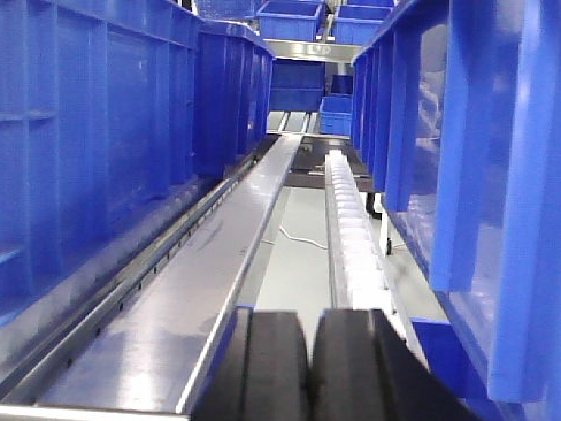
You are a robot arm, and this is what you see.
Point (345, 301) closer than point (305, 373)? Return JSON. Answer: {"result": false}
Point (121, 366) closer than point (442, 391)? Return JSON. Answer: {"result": false}
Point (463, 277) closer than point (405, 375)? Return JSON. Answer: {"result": false}
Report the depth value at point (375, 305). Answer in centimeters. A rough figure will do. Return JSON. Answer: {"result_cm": 32}
